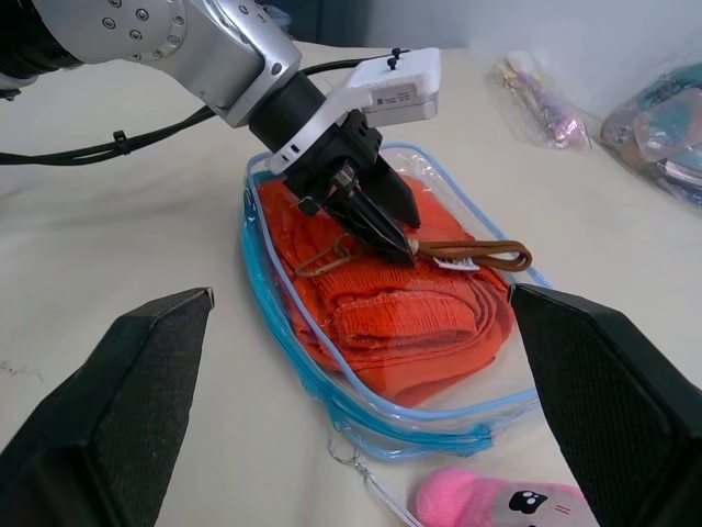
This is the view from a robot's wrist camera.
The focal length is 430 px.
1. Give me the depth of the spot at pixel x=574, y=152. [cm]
Approx. 56.1 cm.
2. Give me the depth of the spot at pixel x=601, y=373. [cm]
Approx. 6.7 cm.
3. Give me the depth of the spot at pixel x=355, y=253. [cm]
Approx. 27.5 cm.
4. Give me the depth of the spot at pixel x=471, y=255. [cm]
Approx. 27.4 cm.
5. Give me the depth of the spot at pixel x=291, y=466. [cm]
Approx. 21.3 cm.
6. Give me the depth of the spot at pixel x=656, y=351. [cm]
Approx. 6.5 cm.
